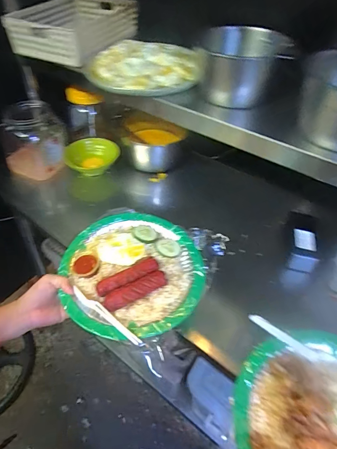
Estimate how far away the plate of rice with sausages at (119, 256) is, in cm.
56.2
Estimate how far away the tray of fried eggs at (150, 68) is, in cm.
64.0
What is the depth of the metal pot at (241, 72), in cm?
58.2
